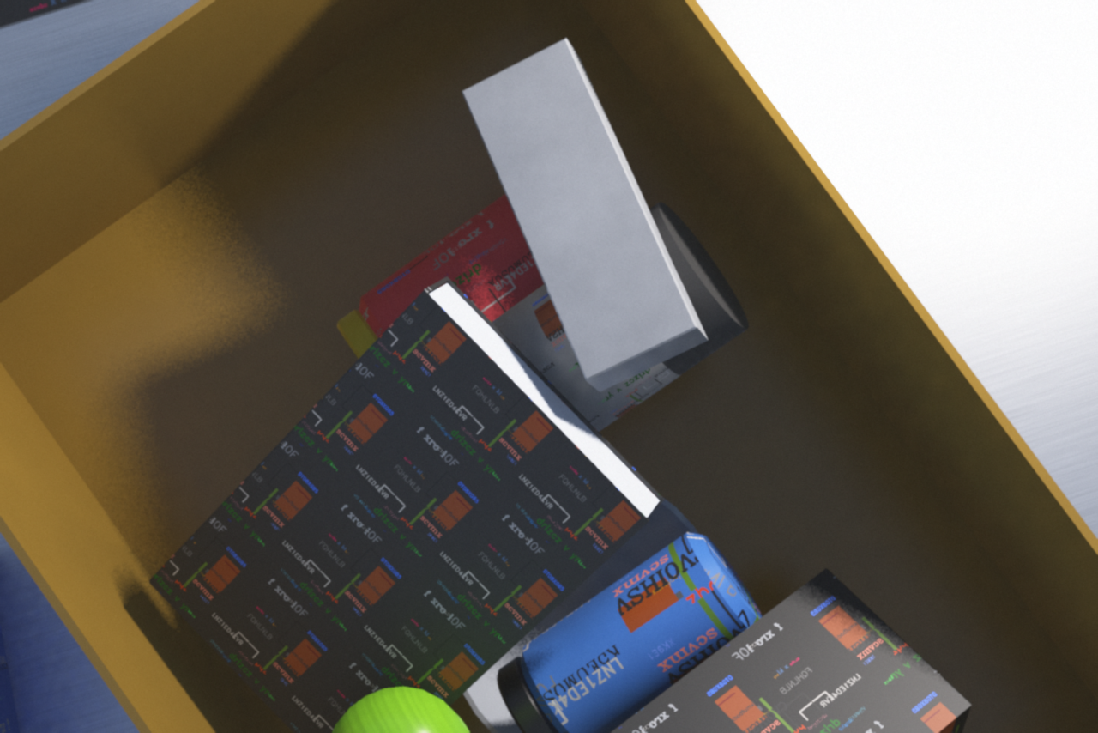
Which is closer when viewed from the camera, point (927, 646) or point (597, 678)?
point (597, 678)

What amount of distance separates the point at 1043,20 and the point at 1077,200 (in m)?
0.11

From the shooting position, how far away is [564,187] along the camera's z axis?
35.04 inches

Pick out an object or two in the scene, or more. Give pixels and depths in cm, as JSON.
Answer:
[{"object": "block", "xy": [583, 216], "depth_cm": 88.5}]

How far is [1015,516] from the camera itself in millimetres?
952

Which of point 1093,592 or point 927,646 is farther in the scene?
point 927,646

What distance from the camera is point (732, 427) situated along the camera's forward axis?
107.7 cm

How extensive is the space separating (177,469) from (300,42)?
0.827 feet

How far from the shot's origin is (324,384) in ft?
3.54

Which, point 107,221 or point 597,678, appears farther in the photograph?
point 107,221

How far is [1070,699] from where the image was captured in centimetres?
106.4

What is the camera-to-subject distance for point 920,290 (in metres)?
1.09

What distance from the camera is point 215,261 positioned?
1084mm

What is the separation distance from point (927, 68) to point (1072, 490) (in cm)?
25.7

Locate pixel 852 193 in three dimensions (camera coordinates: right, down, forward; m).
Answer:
(0.175, -0.100, 1.092)

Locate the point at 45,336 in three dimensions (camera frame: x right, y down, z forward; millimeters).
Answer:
(-288, -17, 1080)

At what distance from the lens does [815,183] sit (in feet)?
2.88

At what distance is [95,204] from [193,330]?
0.09 metres
